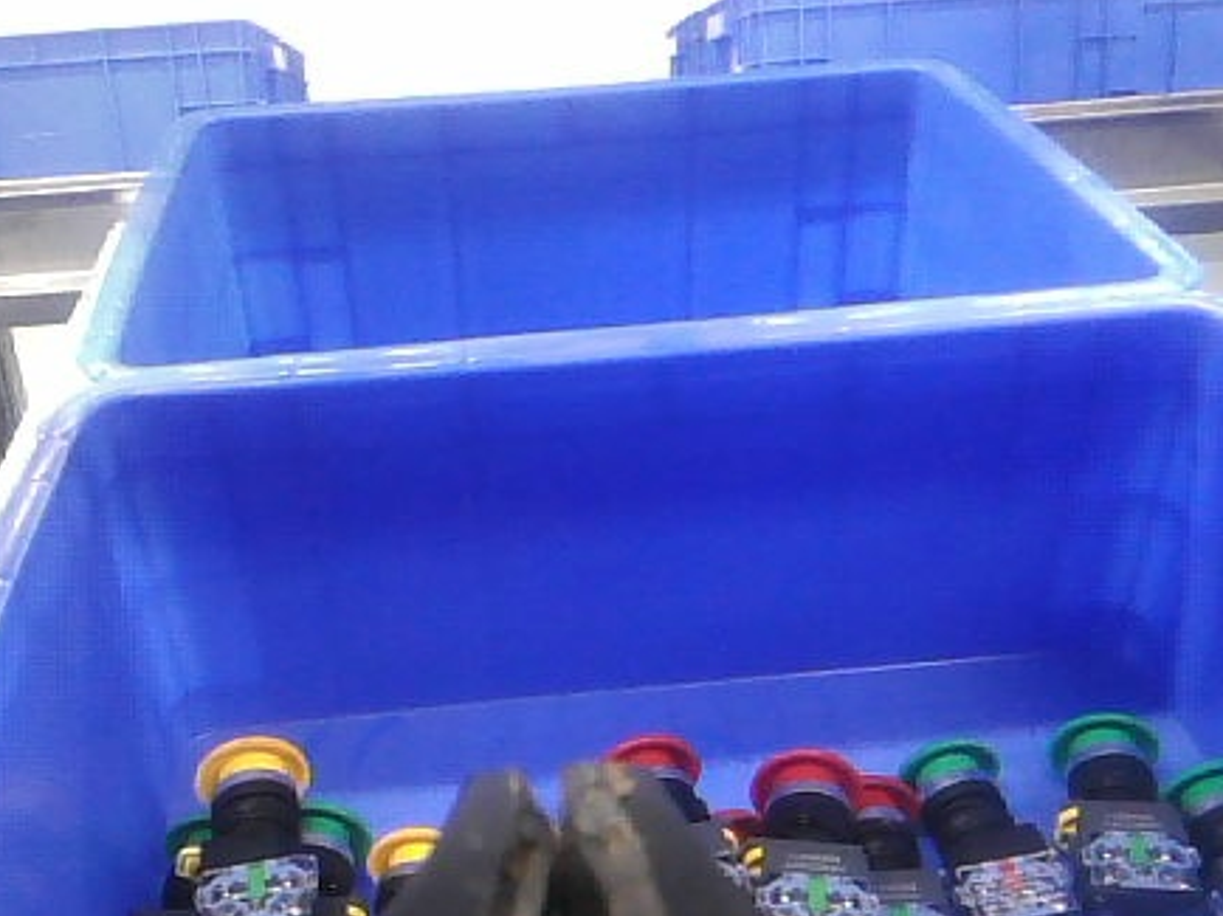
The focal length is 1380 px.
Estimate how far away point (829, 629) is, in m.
0.56
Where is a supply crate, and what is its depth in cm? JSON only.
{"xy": [319, 226], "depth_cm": 78.4}
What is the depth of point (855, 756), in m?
0.54
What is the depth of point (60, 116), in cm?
143.4
